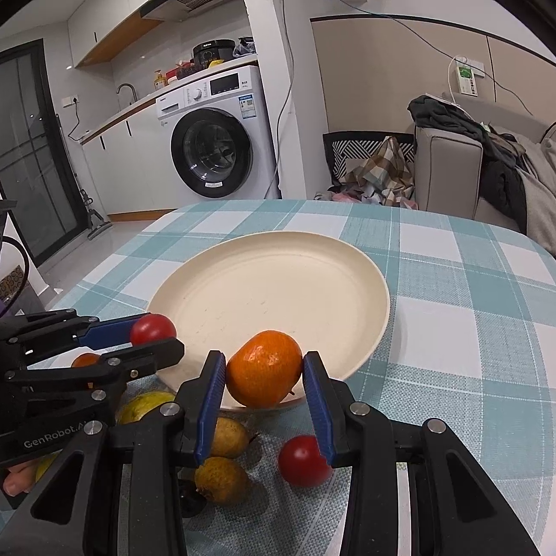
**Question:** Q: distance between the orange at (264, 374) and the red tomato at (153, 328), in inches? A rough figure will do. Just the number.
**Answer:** 3

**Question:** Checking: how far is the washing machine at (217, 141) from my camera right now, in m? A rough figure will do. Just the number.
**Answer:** 1.34

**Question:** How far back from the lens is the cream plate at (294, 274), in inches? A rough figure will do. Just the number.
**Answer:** 10

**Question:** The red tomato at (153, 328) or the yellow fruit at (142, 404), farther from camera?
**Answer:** red tomato

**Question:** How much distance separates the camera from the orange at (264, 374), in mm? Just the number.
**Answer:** 108

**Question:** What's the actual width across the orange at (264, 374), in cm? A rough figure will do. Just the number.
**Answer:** 4

